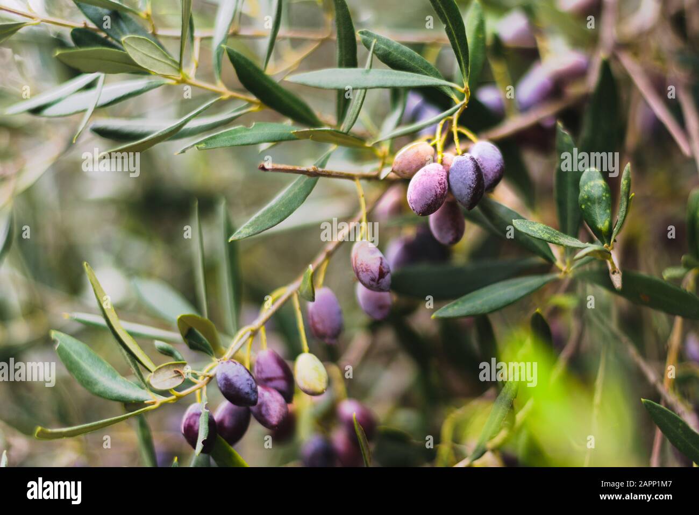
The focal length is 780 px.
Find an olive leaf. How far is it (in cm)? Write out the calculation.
Location: (105, 97)
Opposite edges: (39, 112), (165, 80)
Span in pixels = √((165 − 39)² + (112 − 80)²) = 130 px
Physical span ≈ 4.9 cm
Distance = focal length × physical span / span in pixels = 780 × 4.9 / 130 = 29.4 cm
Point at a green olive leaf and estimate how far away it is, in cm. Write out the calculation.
Location: (596, 204)
Opposite edges: (589, 168), (604, 242)
Span in pixels = √((604 − 589)² + (242 − 168)²) = 76 px
Physical span ≈ 2.5 cm
Distance = focal length × physical span / span in pixels = 780 × 2.5 / 76 = 25.7 cm
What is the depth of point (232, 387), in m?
0.262
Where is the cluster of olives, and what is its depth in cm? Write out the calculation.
Location: (447, 184)
Opposite edges: (408, 198), (503, 163)
Span in pixels = √((503 − 408)² + (198 − 163)²) = 101 px
Physical span ≈ 3.4 cm
Distance = focal length × physical span / span in pixels = 780 × 3.4 / 101 = 26.3 cm
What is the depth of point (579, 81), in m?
0.381
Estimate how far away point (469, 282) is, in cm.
32.0
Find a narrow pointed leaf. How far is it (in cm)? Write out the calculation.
Location: (493, 296)
Opposite edges: (433, 317), (556, 275)
Span in pixels = √((556 − 433)² + (317 − 275)²) = 130 px
Physical span ≈ 4.7 cm
Distance = focal length × physical span / span in pixels = 780 × 4.7 / 130 = 28.2 cm
